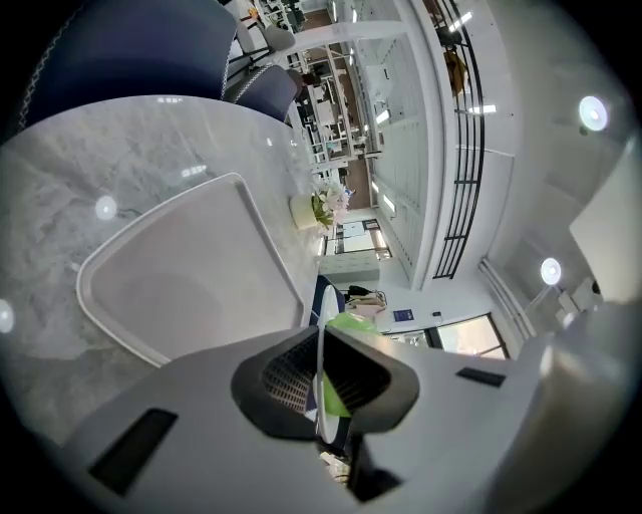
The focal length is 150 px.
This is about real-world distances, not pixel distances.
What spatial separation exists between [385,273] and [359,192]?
9.753 feet

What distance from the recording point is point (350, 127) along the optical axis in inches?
76.96

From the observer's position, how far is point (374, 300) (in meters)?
3.036

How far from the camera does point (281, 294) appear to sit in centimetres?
34.5

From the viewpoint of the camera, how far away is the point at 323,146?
6.773 ft

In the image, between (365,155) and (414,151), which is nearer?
(365,155)

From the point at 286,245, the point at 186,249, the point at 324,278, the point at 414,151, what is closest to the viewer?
the point at 186,249

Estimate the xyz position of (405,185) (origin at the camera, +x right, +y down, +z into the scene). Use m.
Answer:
(2.129, -1.674, 3.304)

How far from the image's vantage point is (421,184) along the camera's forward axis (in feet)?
7.964

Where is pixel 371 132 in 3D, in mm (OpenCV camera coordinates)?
(842, -1965, 2023)

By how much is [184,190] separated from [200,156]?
6.8cm

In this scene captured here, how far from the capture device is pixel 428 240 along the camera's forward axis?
2702mm

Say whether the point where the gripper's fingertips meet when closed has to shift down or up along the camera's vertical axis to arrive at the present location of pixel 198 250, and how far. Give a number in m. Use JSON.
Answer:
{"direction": "up", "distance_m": 0.056}

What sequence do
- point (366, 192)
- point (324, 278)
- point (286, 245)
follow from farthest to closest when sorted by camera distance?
point (366, 192) → point (324, 278) → point (286, 245)

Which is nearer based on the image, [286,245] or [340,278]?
[286,245]

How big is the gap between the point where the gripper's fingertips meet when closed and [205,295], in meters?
0.163

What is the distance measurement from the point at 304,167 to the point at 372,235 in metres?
4.487

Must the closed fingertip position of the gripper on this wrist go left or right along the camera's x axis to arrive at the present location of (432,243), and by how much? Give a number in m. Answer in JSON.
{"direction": "right", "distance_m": 2.319}

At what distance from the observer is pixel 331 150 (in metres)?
2.266

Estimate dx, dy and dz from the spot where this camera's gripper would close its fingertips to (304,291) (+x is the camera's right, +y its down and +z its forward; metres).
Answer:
(-0.063, 0.087, 0.422)

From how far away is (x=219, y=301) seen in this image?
0.183m

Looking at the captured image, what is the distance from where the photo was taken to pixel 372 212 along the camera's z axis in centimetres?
517.4

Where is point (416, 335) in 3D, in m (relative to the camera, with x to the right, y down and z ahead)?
(2.108, 1.817, 2.740)

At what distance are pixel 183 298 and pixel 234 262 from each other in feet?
0.315

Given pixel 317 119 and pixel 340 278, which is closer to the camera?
pixel 317 119

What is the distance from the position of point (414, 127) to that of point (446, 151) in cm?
107.2

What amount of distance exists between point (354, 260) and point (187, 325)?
4172mm
